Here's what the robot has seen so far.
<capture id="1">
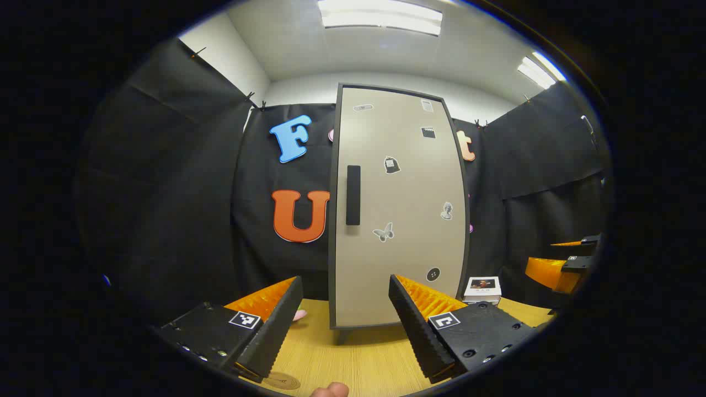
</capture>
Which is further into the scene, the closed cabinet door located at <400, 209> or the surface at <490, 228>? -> It would be the surface at <490, 228>.
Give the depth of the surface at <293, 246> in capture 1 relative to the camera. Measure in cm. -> Approximately 77 centimeters.
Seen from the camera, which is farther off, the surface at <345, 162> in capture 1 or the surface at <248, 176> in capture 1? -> The surface at <248, 176> in capture 1 is more distant.
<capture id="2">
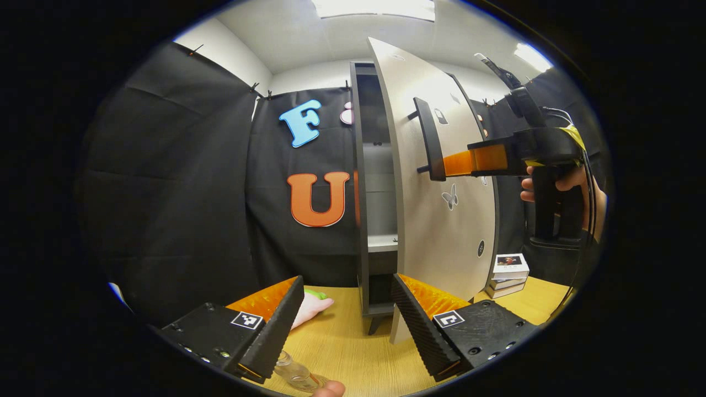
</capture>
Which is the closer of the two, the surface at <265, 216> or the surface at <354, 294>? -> The surface at <354, 294> is closer to the camera.
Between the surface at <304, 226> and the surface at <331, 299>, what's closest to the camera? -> The surface at <331, 299>.
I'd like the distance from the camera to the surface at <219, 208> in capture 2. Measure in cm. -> The camera is 61 centimeters from the surface at <219, 208> in capture 2.
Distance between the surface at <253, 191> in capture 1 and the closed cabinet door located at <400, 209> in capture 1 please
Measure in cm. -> Roughly 73 centimeters.
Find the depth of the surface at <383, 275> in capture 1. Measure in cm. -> About 38 centimeters from the camera.
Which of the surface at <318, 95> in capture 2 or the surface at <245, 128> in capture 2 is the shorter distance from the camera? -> The nearer one is the surface at <245, 128> in capture 2.
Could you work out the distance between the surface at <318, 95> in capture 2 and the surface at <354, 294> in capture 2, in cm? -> Roughly 121 centimeters.
